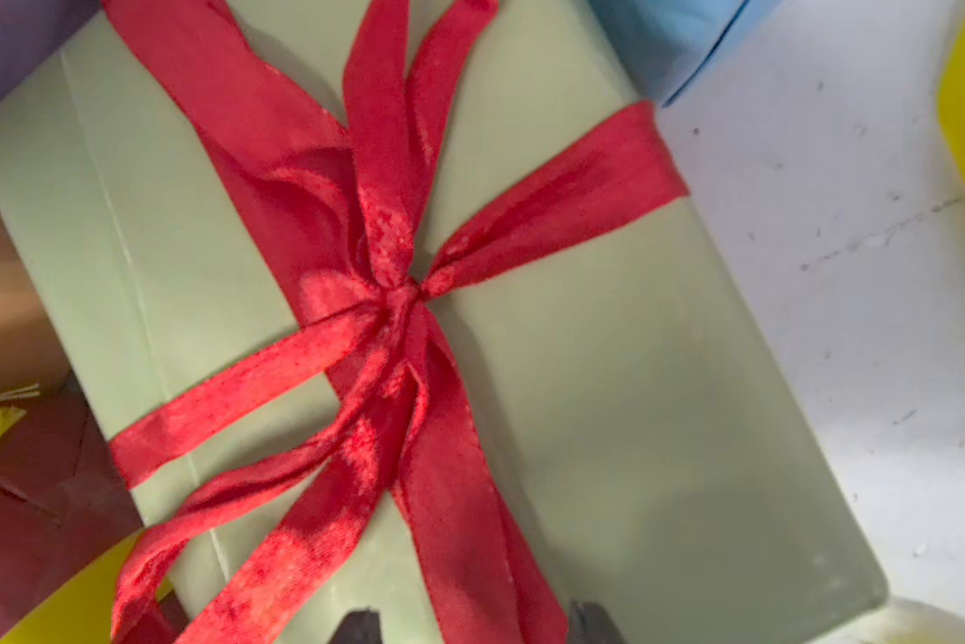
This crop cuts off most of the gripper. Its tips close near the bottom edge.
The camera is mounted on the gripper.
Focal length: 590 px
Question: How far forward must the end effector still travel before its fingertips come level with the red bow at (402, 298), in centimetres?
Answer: Approximately 3.5 centimetres.

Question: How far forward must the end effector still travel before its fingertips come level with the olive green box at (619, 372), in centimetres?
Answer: Approximately 2.8 centimetres.

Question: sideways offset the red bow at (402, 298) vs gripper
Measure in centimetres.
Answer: 1.3 centimetres to the left.

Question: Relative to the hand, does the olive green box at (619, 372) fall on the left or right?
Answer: Right.

